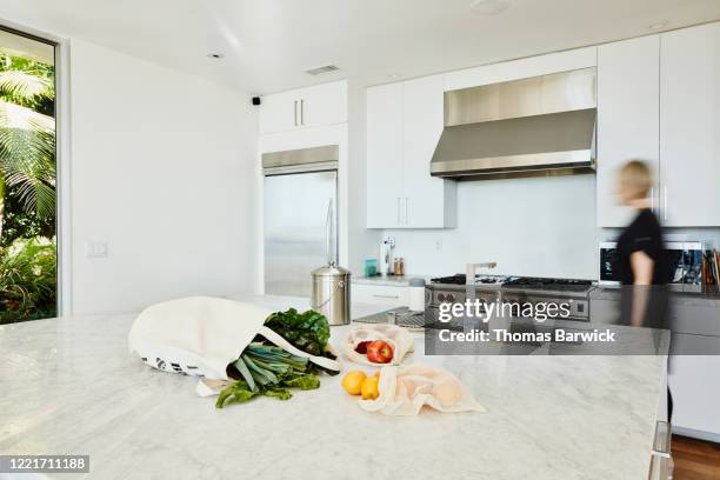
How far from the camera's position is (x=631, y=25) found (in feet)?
9.55

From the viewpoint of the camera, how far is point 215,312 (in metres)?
1.33

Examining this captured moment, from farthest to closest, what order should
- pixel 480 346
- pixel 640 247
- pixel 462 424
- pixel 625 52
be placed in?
1. pixel 625 52
2. pixel 640 247
3. pixel 480 346
4. pixel 462 424

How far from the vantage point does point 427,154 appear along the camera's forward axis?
390 centimetres

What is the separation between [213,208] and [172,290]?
752 mm

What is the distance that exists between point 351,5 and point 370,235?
203 centimetres

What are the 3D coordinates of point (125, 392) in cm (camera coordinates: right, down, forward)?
(-55, 35, 115)

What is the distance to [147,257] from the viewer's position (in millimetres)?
3545

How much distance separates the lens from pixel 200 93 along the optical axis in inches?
155

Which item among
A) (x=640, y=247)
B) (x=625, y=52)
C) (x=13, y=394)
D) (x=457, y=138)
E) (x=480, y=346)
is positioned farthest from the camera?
(x=457, y=138)

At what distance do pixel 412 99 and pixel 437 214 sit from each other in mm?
950

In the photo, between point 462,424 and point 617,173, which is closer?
point 462,424

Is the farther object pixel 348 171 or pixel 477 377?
pixel 348 171

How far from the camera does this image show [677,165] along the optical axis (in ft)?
9.84

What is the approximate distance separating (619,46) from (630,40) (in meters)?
0.06

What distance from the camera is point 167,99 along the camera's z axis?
369cm

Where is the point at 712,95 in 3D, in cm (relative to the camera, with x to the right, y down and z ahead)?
(207, -85, 290)

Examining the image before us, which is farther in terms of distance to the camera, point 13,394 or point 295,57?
point 295,57

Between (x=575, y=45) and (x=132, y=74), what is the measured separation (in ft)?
9.87

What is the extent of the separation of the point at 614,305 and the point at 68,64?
372 cm

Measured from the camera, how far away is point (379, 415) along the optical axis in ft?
3.26

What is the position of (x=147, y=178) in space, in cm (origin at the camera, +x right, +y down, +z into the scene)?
(-152, -44, 355)

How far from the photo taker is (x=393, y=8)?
271 centimetres
